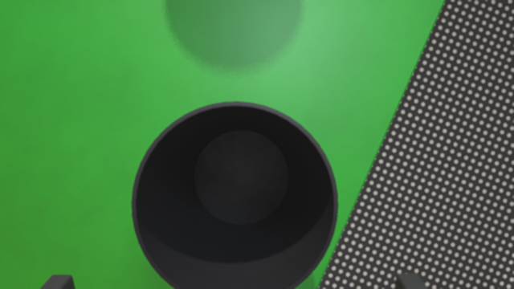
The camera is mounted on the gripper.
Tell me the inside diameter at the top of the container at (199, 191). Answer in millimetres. 77
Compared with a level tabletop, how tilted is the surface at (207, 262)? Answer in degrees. 87
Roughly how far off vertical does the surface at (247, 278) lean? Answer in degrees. 2
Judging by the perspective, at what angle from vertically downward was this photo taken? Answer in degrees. 2
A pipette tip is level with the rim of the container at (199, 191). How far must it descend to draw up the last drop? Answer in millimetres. 100
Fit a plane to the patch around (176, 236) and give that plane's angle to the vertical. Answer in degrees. 3
